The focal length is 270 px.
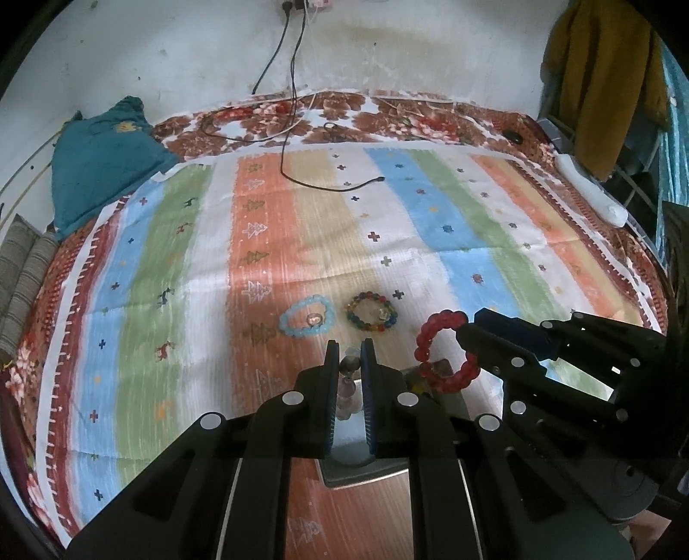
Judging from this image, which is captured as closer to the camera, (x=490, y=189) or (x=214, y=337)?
(x=214, y=337)

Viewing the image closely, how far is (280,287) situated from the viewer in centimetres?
35.1

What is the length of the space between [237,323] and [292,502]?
8.64 inches

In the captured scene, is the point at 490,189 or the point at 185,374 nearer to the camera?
the point at 185,374

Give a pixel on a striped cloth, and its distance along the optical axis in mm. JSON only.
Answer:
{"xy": [301, 241], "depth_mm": 408}

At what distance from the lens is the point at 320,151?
594 millimetres

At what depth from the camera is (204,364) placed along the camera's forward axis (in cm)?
27.1

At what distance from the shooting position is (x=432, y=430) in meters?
0.062

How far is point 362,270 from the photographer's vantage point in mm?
380

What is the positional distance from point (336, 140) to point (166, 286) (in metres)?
0.565

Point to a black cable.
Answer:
[330, 189]

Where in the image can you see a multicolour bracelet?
(371, 310)

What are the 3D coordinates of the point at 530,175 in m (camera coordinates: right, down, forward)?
(0.622, -0.371, 0.696)

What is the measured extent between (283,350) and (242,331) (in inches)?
2.26

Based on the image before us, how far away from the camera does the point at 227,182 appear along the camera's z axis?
49.3cm

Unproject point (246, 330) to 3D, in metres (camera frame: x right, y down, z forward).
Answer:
(-0.126, 0.056, 0.305)

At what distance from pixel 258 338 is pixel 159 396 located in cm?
15.1

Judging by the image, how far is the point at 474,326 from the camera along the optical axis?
5.47 inches

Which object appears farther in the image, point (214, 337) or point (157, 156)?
point (157, 156)

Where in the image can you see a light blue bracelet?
(307, 315)

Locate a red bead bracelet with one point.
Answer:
(443, 349)

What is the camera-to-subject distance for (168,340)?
0.283 metres
